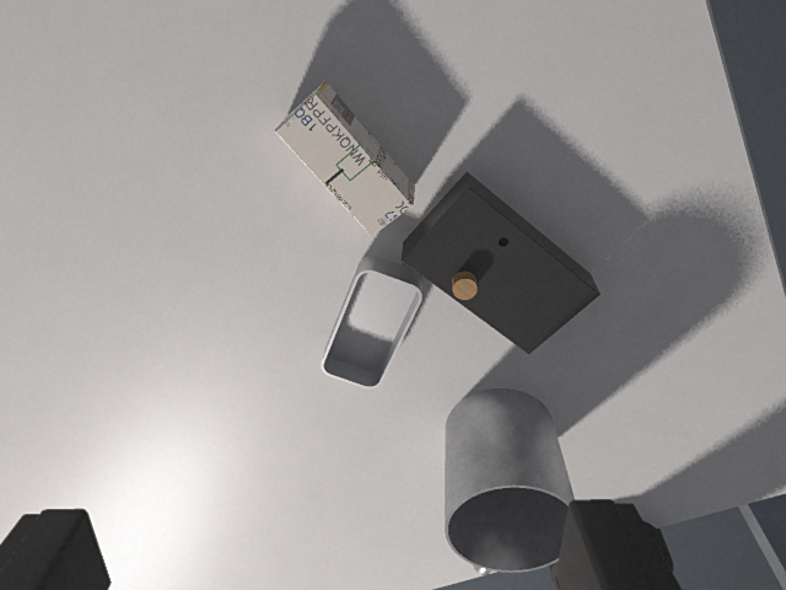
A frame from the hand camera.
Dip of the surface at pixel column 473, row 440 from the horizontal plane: 89 degrees
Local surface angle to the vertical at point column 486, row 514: 1 degree
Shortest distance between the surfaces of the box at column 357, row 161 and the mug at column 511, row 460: 13.8 centimetres
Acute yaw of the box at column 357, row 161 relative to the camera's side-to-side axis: 50 degrees
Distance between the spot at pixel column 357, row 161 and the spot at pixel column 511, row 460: 18.2 centimetres
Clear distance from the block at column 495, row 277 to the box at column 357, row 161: 1.6 centimetres
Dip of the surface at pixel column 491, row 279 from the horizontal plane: 0 degrees
